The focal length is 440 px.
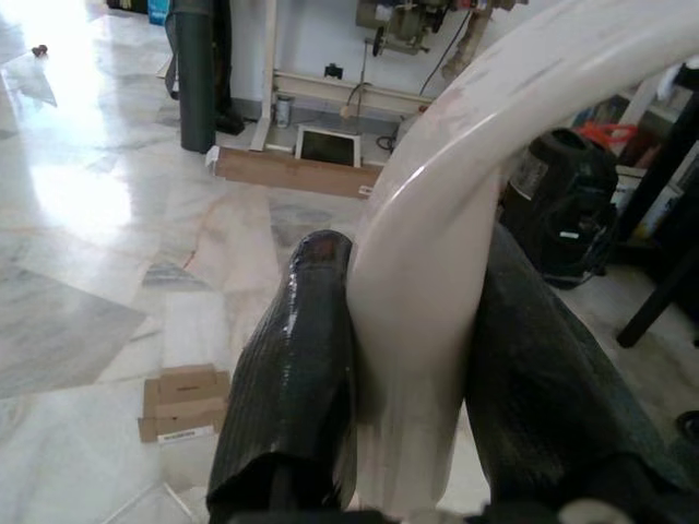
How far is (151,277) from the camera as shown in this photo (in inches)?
42.28

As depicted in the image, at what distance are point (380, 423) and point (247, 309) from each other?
1.013m

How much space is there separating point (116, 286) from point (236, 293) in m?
0.274

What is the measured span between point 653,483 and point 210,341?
96.0 centimetres

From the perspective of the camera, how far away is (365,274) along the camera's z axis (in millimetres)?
62

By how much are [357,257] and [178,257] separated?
118.1 cm

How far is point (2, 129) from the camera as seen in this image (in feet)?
4.906

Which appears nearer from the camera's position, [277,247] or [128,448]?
[128,448]

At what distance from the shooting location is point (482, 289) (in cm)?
6.5

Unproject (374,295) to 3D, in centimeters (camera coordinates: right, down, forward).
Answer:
(0.3, 0.6, 6.2)

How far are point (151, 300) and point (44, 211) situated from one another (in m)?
0.473

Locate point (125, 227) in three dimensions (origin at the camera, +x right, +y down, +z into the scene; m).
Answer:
(-0.619, -0.076, 1.210)

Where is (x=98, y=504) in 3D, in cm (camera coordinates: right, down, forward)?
(-38.5, 38.4, 67.4)

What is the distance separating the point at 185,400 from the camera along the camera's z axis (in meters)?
0.758

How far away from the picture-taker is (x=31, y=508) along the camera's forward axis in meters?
0.657

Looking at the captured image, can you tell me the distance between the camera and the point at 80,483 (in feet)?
2.278

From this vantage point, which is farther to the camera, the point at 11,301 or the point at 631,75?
the point at 11,301

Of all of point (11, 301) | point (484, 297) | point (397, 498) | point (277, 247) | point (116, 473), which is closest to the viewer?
point (484, 297)

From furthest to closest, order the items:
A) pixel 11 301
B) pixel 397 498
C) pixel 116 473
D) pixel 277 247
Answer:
pixel 277 247 → pixel 11 301 → pixel 116 473 → pixel 397 498

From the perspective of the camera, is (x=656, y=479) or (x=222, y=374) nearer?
(x=656, y=479)

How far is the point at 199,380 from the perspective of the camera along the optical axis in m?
0.836

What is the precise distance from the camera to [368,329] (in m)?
0.065

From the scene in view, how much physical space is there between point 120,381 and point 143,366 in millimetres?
49
